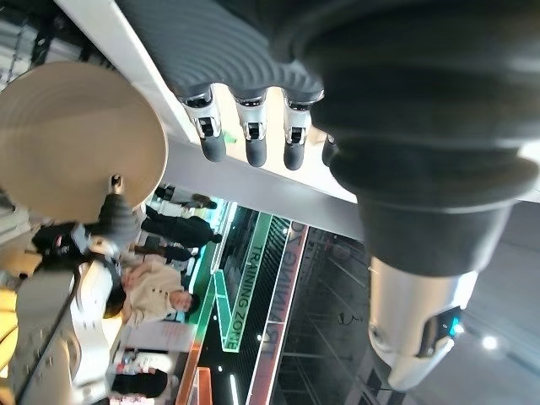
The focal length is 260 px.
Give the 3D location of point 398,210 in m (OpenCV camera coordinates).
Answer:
(0.029, -0.002, 0.063)

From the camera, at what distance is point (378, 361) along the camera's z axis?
0.094 meters

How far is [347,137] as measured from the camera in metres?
0.062

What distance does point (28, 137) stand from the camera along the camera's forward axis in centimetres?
32.7

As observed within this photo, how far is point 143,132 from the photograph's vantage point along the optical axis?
36.8cm

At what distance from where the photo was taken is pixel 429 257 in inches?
2.59

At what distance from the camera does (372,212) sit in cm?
6.9

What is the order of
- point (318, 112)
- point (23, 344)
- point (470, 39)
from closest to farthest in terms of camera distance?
point (470, 39)
point (318, 112)
point (23, 344)

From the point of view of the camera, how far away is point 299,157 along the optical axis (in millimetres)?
188

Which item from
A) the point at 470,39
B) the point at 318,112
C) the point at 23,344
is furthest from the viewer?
the point at 23,344

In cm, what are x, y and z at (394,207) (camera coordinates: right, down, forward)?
(2.8, -0.3, 6.3)

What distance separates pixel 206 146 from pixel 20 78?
0.970 ft

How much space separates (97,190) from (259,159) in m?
0.292

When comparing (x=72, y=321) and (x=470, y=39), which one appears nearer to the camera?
(x=470, y=39)

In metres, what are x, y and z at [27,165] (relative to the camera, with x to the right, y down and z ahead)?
(-0.314, -0.066, 0.334)

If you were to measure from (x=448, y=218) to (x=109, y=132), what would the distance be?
41.6 cm

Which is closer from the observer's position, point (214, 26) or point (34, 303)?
point (214, 26)

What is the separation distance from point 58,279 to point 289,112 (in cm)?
30.0

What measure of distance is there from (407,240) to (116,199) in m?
0.385

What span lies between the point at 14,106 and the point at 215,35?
0.381 m

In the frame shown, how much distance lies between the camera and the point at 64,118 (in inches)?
13.29

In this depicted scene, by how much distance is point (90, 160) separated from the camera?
362 millimetres

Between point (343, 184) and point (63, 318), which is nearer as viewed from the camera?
point (343, 184)
